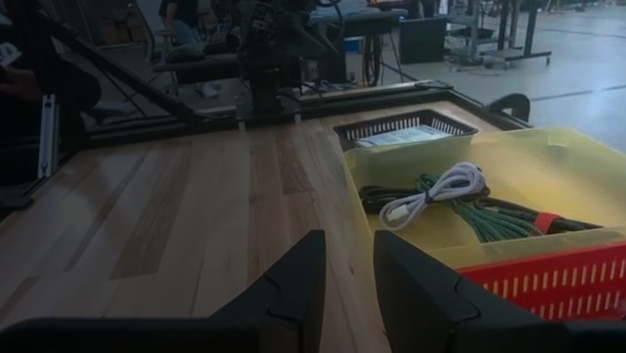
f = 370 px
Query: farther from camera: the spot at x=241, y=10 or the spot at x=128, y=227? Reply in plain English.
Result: Between the spot at x=241, y=10 and the spot at x=128, y=227, the more distant from the lens is the spot at x=241, y=10.
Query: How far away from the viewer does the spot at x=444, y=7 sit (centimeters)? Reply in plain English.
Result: The distance from the camera to the spot at x=444, y=7 comes out to 437.8 cm.
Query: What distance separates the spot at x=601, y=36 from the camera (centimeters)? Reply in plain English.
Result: The depth at the spot at x=601, y=36 is 426.4 cm.
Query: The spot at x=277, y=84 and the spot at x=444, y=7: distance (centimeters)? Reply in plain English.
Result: The actual distance between the spot at x=277, y=84 and the spot at x=444, y=7 is close to 440.2 cm.
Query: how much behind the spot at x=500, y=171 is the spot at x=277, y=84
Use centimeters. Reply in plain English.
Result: Along the depth axis, the spot at x=277, y=84 lies beyond the spot at x=500, y=171 by 27.8 cm.
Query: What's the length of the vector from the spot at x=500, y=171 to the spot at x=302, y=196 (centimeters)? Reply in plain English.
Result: The Euclidean distance from the spot at x=500, y=171 to the spot at x=302, y=196 measures 23.4 cm.
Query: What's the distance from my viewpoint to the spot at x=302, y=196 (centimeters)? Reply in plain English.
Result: In this image, the depth of the spot at x=302, y=196 is roughly 46.3 cm.
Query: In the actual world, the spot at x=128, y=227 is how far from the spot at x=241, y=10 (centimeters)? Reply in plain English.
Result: The direct distance between the spot at x=128, y=227 and the spot at x=241, y=10 works out to 36.5 cm.
